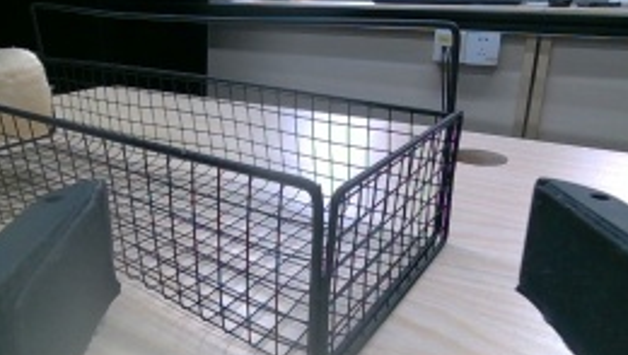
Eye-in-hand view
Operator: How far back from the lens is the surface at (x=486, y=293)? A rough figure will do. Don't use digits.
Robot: twenty-six centimetres
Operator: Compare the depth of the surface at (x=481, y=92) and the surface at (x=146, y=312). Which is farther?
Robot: the surface at (x=481, y=92)
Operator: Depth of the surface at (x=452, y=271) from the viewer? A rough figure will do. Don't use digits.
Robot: twenty-eight centimetres
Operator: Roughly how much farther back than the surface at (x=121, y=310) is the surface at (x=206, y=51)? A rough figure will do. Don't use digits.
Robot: one hundred ten centimetres
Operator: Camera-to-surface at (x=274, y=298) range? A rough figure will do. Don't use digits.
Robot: twenty-five centimetres
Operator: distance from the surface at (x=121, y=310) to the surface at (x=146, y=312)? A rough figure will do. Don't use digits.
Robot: one centimetre
